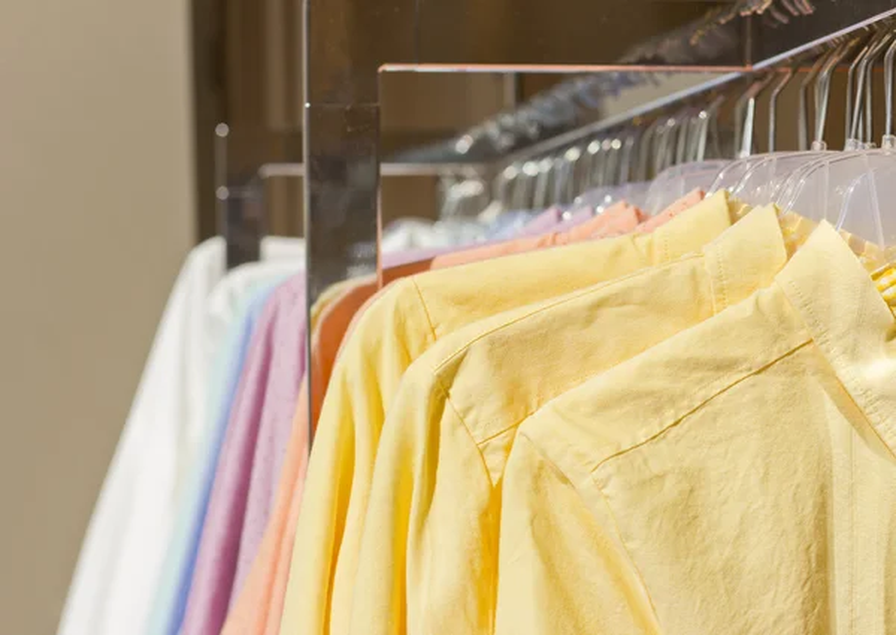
The hanger hook @ (850, 96) has a depth from the camera of 39 inches.
Between the hanger hook @ (850, 96) and the shirt collar @ (745, 256), the distance is 7 inches.
